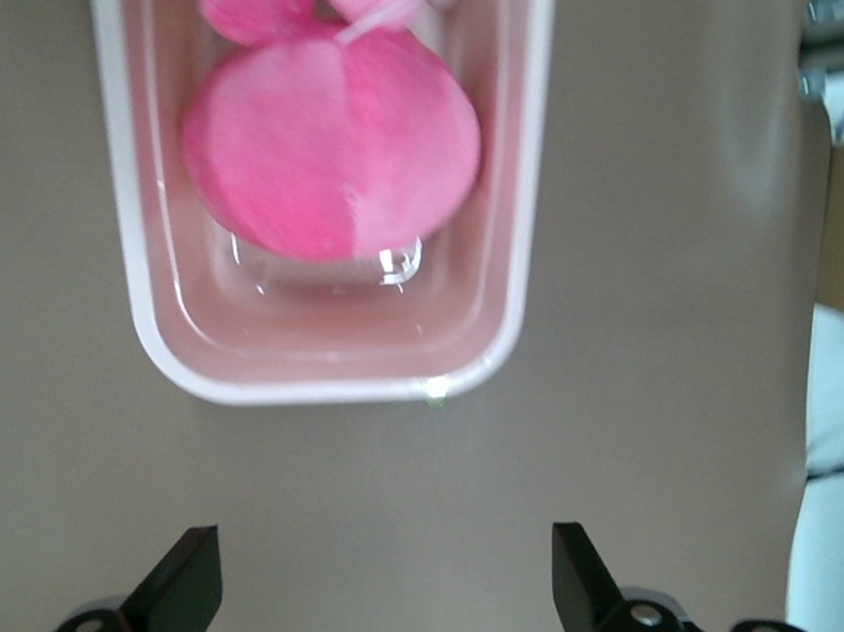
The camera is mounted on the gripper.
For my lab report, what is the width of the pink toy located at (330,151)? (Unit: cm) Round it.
18 cm
